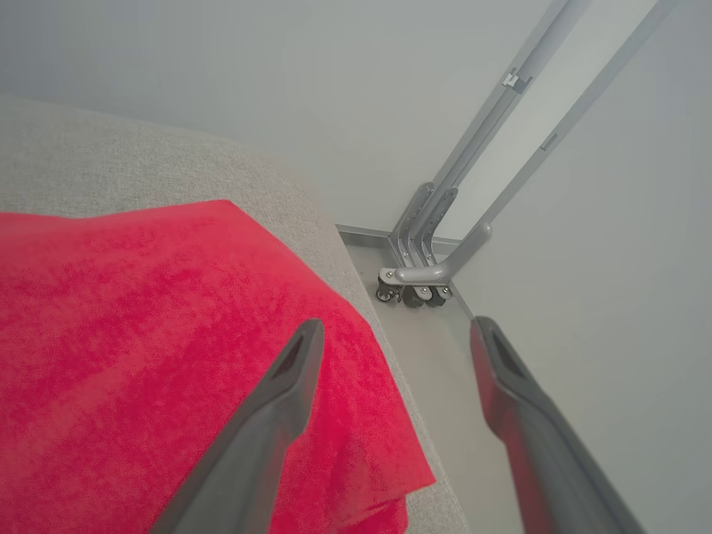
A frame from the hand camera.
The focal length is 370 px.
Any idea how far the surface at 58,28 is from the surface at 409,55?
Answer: It comes to 46.2 centimeters.
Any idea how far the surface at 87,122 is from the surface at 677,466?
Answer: It comes to 73.3 centimeters.
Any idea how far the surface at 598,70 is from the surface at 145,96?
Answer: It comes to 67.8 centimeters.
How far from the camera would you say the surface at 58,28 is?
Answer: It's roughly 47.8 centimeters from the lens.
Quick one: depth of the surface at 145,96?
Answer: It's roughly 56.1 centimeters from the lens.
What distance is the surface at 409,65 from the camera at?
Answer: The surface at 409,65 sits about 61.3 centimeters away.
